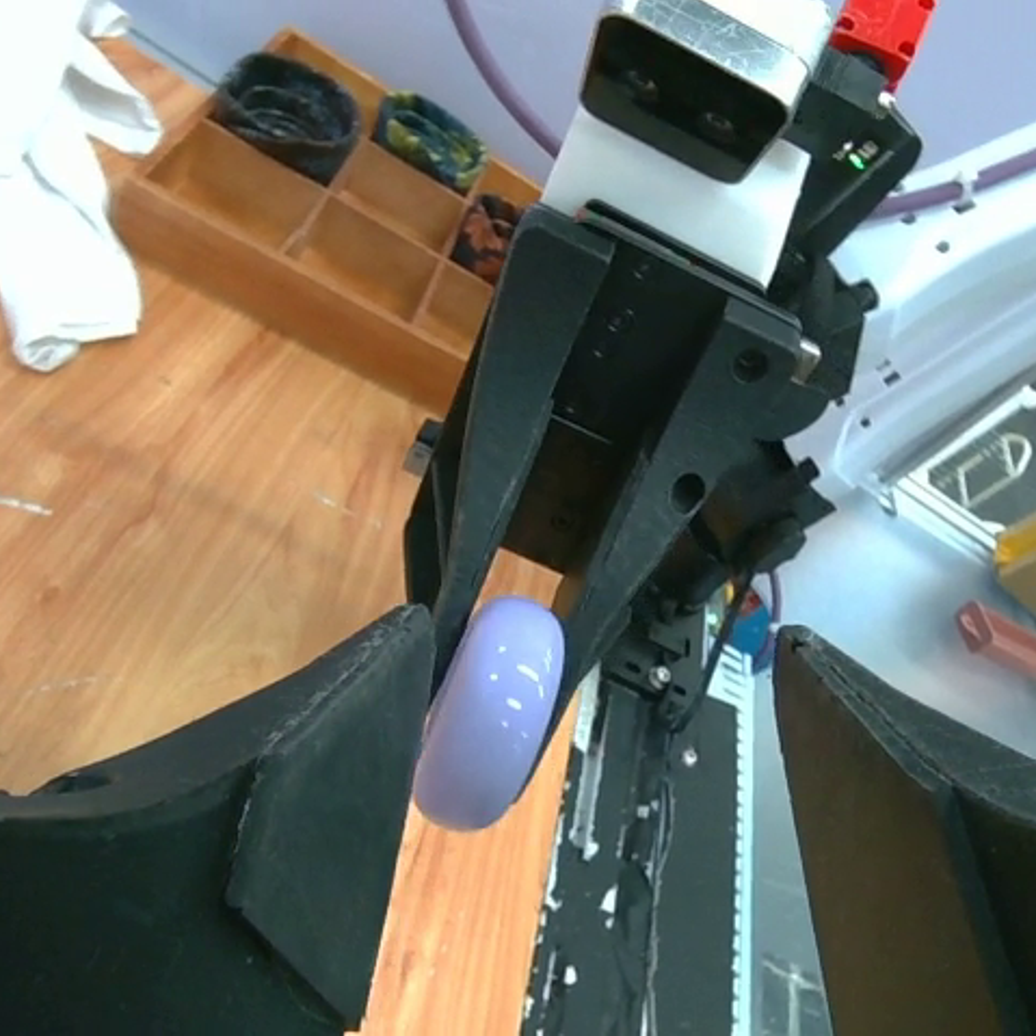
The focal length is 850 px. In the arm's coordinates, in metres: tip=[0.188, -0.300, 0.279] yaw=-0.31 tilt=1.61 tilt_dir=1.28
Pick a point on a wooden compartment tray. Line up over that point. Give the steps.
Wooden compartment tray: at (295, 273)
Spot straight below the gripper: (526, 694)
Offset right in the picture ≈ -0.085 m
Offset up in the picture ≈ 0.347 m
Picture right, in the arm's axes = (cos(yaw), sin(yaw)) = (cos(-0.31), sin(-0.31)) = (0.952, -0.305)
Picture up, in the arm's axes = (-sin(yaw), cos(yaw)) = (0.305, 0.952)
Move = offset right · picture right + offset up · picture up = -0.085 · (0.952, -0.305) + 0.347 · (0.305, 0.952) = (0.025, 0.356) m
New position = tip + move = (0.188, -0.300) + (0.025, 0.356) = (0.213, 0.056) m
Distance to move = √(0.025² + 0.356²) = 0.357 m
Lined up already (within 0.02 m)? 0.357 ≥ 0.02, so no
